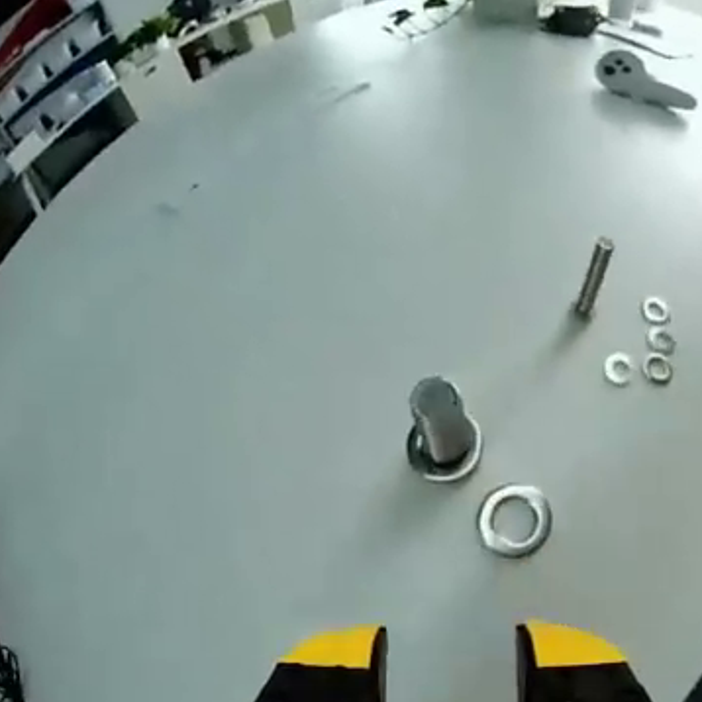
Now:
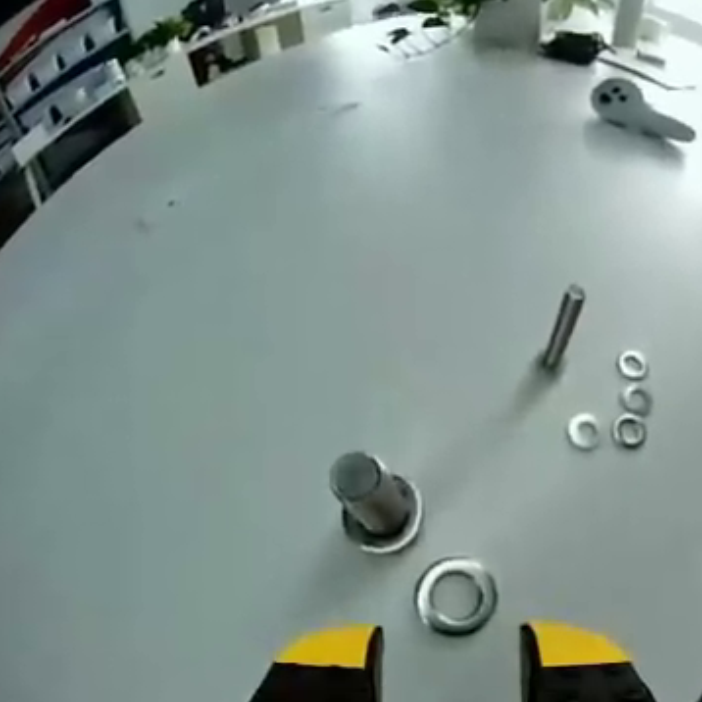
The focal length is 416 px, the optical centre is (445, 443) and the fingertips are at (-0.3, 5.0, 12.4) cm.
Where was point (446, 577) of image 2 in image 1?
[505, 502]
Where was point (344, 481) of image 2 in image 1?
[423, 402]
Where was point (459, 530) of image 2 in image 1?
[515, 458]
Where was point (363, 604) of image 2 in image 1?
[427, 532]
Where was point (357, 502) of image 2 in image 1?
[433, 424]
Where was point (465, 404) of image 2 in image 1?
[509, 347]
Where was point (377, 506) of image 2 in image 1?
[446, 432]
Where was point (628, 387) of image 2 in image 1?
[652, 330]
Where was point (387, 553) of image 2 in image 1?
[450, 481]
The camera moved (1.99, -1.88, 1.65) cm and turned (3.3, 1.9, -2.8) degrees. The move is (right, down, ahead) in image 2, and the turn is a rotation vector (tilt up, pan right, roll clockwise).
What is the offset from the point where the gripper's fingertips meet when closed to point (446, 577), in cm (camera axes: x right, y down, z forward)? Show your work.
Match in image 1: (505, 502)
Lens distortion: too large to triangulate
Estimated depth ≈ 18.1 cm
Right of the camera ≈ 0.1 cm
Down from the camera ≈ 6.1 cm
Offset = (right, down, depth) - fingertips = (0.1, 6.1, 18.1) - (-0.3, 5.0, 12.4) = (0.4, 1.1, 5.7) cm
Would closing now pinch that exact spot? no
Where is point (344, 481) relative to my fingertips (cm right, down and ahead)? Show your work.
Match in image 1: (423, 402)
Lens distortion: small
Without the rotation = (423, 402) rotated by (-3.3, -1.9, 2.8) degrees = (411, 425)
Parallax in x = 411 - 344 = 67 px
Pixels from centre = 411 - 445 = -34 px
Depth = (focal length × move right - pixels from centre × move ahead) / parallax = (416 × 1.99 - (-34) × 1.65) / 67 = (827.84 - (-56.1)) / 67 = 883.94 / 67 = 13.2 cm
Right of the camera = (x - centre x) × depth / focal length = (344 - 445) × 13.2 / 416 = -3.2 cm
Down from the camera = (y - centre y) × depth / focal length = (481 - 443) × 13.2 / 416 = 1.2 cm
Offset = (right, down, depth) - fingertips = (-3.2, 1.2, 13.2) - (-0.3, 5.0, 12.4) = (-2.9, -3.8, 0.8) cm
Would closing now pinch that exact spot? no
